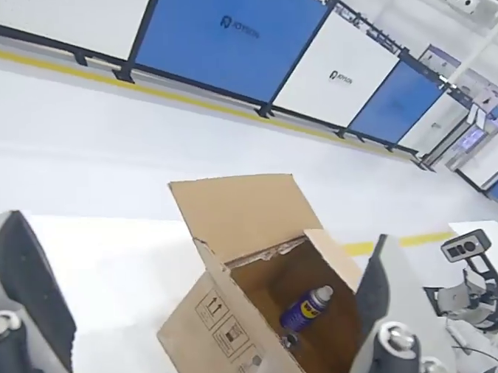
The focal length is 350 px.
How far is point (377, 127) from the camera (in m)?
4.31
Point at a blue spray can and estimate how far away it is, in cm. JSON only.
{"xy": [302, 312], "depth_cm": 52.9}
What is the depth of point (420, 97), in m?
4.23
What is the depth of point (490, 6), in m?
5.71
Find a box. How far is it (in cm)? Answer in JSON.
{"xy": [211, 334], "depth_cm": 41.8}
